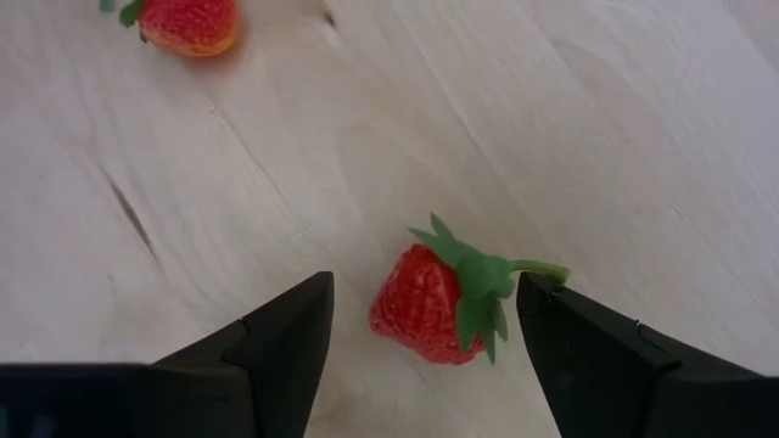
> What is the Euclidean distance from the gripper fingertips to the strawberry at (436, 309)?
0.015 metres
